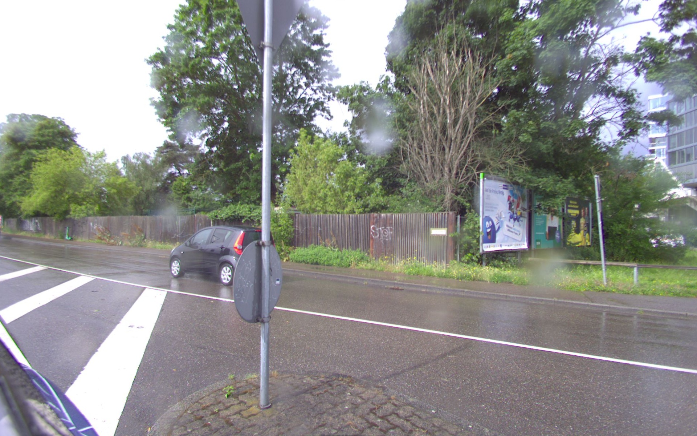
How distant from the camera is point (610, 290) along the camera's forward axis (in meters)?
9.05

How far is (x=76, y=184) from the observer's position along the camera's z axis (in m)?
32.2

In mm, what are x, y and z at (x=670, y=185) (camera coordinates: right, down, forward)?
(18896, -1761, 20900)

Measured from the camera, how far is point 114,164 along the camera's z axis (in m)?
36.2

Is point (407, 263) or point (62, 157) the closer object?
point (407, 263)

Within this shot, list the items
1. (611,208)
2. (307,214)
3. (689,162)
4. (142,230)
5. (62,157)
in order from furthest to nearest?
(689,162)
(62,157)
(142,230)
(611,208)
(307,214)

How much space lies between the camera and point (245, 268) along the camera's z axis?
9202 millimetres

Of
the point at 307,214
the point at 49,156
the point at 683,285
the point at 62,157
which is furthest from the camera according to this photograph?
the point at 49,156

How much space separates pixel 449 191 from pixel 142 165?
77926 mm

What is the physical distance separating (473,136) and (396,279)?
5.60 meters

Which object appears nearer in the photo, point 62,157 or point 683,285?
point 683,285

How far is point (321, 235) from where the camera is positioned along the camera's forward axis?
15.4 m

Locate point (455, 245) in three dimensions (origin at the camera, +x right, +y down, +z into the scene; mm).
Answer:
(3717, 940, 12046)

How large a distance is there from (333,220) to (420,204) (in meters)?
3.84

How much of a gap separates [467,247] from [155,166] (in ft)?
258

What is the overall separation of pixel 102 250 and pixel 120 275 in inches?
539

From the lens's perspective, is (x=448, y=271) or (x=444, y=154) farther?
(x=444, y=154)

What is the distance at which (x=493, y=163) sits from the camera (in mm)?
12091

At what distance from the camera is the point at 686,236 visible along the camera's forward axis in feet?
64.6

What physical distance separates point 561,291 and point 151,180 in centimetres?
8145

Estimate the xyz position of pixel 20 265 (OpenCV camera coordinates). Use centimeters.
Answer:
(-1175, 174, 1318)

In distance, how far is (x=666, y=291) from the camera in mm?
8858

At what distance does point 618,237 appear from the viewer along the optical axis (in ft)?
65.3
